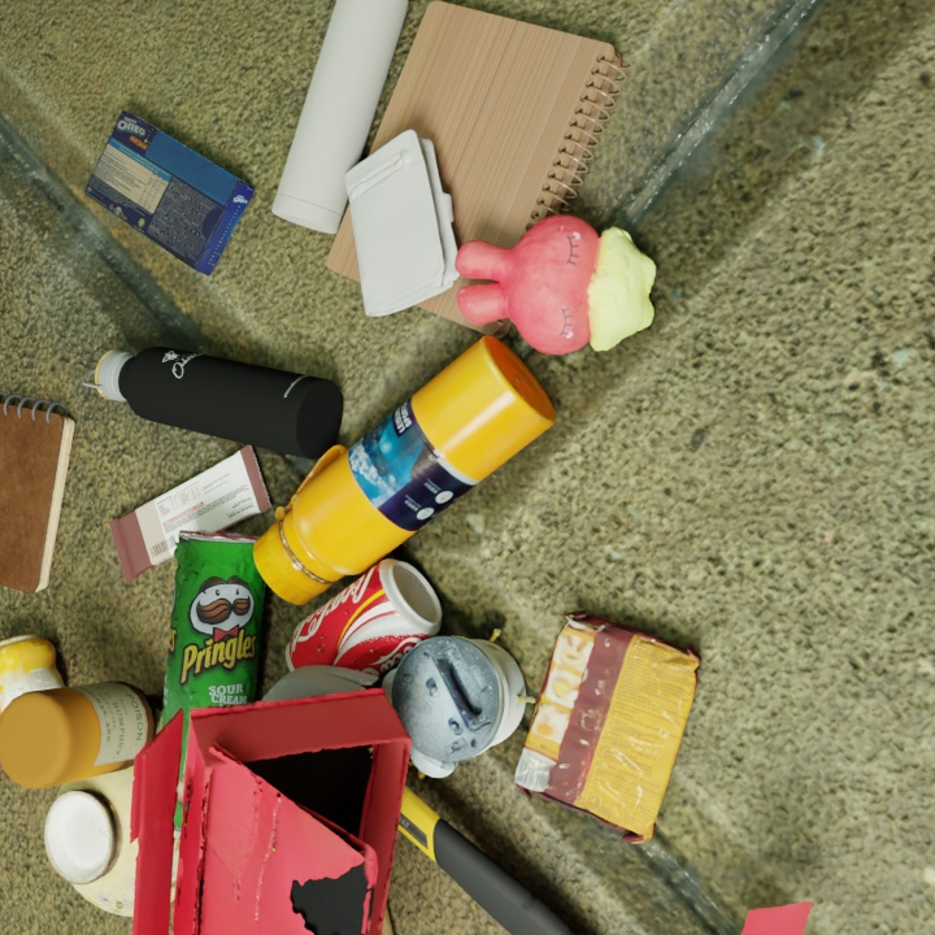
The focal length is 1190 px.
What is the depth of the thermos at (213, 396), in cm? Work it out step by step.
Edge pixels: (86, 381), (339, 432)
True size parallel to the image plane ≈ 20.3 cm
Size in the image = √((339 − 86)² + (432 − 381)²) = 258 px
Depth = focal length × true size ÷ size in the image = 1190 × 20.3 ÷ 258 = 93.6 cm
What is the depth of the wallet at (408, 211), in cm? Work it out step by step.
Edge pixels: (393, 137), (418, 304)
True size parallel to the image plane ≈ 12.1 cm
Size in the image = √((418 − 393)² + (304 − 137)²) = 169 px
Depth = focal length × true size ÷ size in the image = 1190 × 12.1 ÷ 169 = 85.2 cm
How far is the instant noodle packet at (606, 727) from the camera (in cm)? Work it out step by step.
Edge pixels: (639, 632), (583, 813)
True size parallel to the image plane ≈ 12.2 cm
Size in the image = √((639 − 583)² + (813 − 632)²) = 189 px
Depth = focal length × true size ÷ size in the image = 1190 × 12.2 ÷ 189 = 76.8 cm
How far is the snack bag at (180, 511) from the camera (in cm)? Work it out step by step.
Edge pixels: (116, 549), (261, 474)
True size parallel to the image plane ≈ 13.2 cm
Size in the image = √((261 − 116)² + (549 − 474)²) = 163 px
Depth = focal length × true size ÷ size in the image = 1190 × 13.2 ÷ 163 = 96.4 cm
